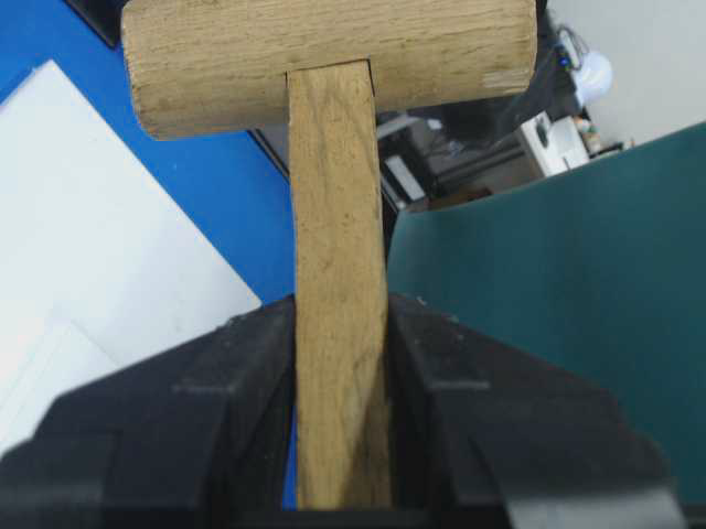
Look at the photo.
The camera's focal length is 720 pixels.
foreground pick, the spot at pixel [375, 319] vs the spot at pixel [49, 186] = The spot at pixel [375, 319].
foreground pick, the spot at pixel [81, 142] vs the spot at pixel [381, 461] = The spot at pixel [381, 461].
foreground pick, the spot at pixel [18, 135] vs the spot at pixel [374, 311] = The spot at pixel [374, 311].
foreground pick, the handle at [337, 277] vs the spot at pixel [52, 355] = The handle at [337, 277].
Euclidean distance the handle at [337, 277] to the spot at pixel [375, 319] = 11 mm.
